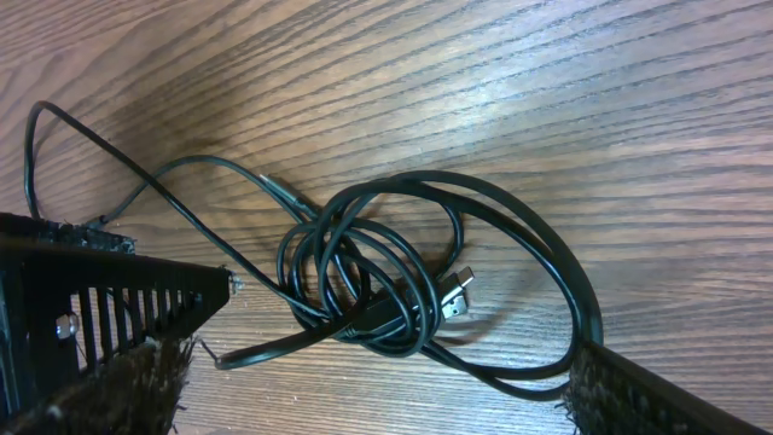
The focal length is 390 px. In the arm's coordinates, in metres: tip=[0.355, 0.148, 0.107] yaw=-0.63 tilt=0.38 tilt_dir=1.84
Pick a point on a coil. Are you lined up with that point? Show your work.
Coil: pixel (381, 315)
Going straight down, the gripper lands at: (450, 243)
Gap right in the image ≈ -0.031 m
Gap up in the image ≈ -0.037 m
Image right, in the arm's axes = (cos(yaw), sin(yaw)) = (cos(-0.63), sin(-0.63)) = (0.808, -0.589)
Image up, in the arm's axes = (-sin(yaw), cos(yaw)) = (0.589, 0.808)
Move = gap right * image right + gap up * image up = -0.031 * (0.808, -0.589) + (-0.037) * (0.589, 0.808) = (-0.047, -0.012) m
New position = tip + move = (0.355, 0.148) + (-0.047, -0.012) = (0.308, 0.136) m
Length of the move = sqrt((-0.047)^2 + (-0.012)^2) = 0.049 m
Lined up (within 0.02 m)? 0.049 >= 0.02, so no
